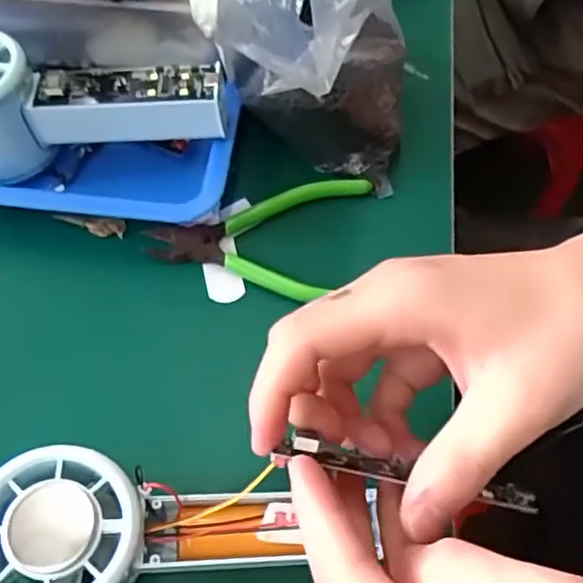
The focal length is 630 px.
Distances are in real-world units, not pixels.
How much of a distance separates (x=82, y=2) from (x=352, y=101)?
0.149 meters

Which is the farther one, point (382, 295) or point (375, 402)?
point (375, 402)

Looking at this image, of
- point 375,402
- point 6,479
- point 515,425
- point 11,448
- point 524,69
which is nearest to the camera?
point 515,425

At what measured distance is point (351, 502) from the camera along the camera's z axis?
21.5cm

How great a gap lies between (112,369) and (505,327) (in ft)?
0.707

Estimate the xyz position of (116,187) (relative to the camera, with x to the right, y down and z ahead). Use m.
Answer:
(-0.098, -0.058, 0.356)

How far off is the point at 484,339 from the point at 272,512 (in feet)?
0.354

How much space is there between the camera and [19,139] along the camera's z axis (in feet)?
1.078

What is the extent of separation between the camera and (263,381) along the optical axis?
8.15 inches

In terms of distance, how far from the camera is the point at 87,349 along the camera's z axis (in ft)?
1.107

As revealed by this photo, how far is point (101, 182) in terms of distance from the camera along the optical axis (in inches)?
13.93

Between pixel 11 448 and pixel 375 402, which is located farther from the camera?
pixel 11 448

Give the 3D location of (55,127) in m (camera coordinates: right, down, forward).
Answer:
(-0.121, -0.084, 0.326)

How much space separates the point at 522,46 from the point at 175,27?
431 millimetres

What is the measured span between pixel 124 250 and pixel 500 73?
1.623 feet

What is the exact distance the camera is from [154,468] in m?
0.337

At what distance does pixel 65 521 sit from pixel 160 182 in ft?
0.656

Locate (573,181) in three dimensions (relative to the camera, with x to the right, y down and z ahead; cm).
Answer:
(45.5, -17.6, 103.1)

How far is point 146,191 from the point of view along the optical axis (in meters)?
0.358

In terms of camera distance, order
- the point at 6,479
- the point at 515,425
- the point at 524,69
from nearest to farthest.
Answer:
1. the point at 515,425
2. the point at 6,479
3. the point at 524,69

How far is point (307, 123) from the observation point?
0.336 meters

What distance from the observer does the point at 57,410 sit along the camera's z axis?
33.7 centimetres
